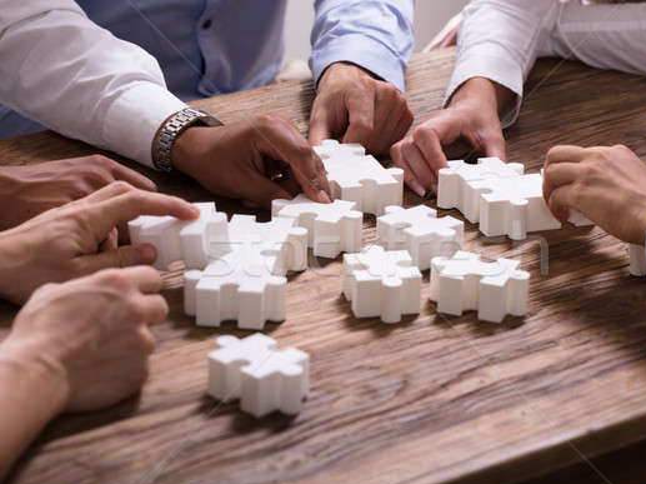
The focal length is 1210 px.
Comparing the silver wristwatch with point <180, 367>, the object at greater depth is the silver wristwatch.
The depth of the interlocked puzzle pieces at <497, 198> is 41.9 inches.
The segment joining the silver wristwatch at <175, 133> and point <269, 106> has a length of 7.0 inches.
